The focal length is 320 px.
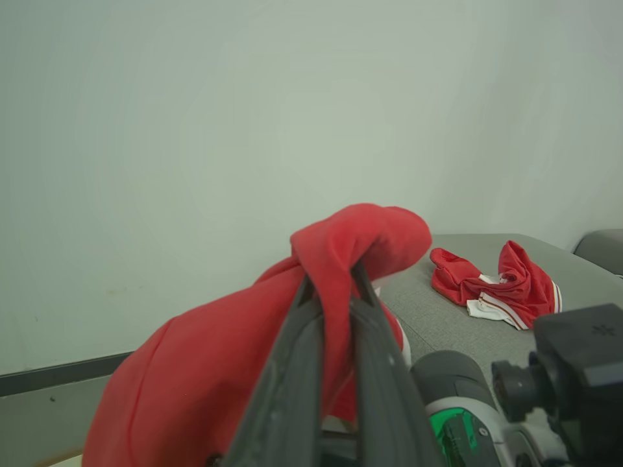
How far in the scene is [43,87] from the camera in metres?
0.445

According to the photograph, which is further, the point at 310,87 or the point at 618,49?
the point at 618,49

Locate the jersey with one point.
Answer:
(207, 382)

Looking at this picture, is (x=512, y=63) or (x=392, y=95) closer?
(x=392, y=95)

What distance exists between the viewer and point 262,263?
0.749 meters

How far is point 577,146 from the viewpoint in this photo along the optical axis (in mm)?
1284

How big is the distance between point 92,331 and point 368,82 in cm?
76.0

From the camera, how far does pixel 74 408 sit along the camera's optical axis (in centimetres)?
57.9

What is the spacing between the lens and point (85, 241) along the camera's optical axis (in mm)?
551

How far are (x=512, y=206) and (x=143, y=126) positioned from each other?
51.00 inches

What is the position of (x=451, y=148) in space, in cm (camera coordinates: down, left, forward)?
(-24.6, -40.6, 88.4)

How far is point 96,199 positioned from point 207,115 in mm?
233

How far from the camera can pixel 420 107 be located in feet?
2.524

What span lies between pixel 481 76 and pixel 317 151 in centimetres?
52.6

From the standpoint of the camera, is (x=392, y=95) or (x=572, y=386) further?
(x=392, y=95)

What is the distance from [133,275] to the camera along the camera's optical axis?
0.615m

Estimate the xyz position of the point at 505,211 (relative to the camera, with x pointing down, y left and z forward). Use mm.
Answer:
(-89, -782, 1202)

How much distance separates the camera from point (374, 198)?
0.830 meters
